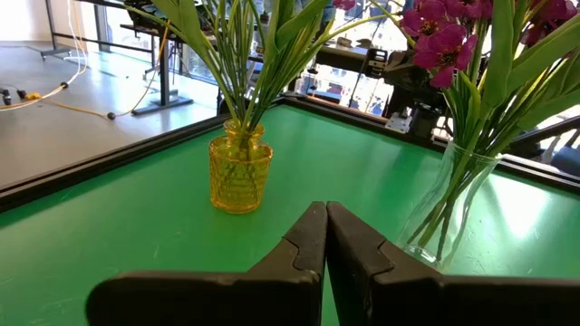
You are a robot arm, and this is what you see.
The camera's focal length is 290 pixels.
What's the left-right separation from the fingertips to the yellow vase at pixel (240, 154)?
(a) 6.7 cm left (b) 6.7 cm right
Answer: a
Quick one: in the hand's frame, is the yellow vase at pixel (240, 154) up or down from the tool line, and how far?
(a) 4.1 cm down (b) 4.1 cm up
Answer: a
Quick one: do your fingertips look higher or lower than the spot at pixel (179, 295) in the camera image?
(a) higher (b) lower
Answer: a
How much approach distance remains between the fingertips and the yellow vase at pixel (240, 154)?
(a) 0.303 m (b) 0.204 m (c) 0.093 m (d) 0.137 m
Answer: b
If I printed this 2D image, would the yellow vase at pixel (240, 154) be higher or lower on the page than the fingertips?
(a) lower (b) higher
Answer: b
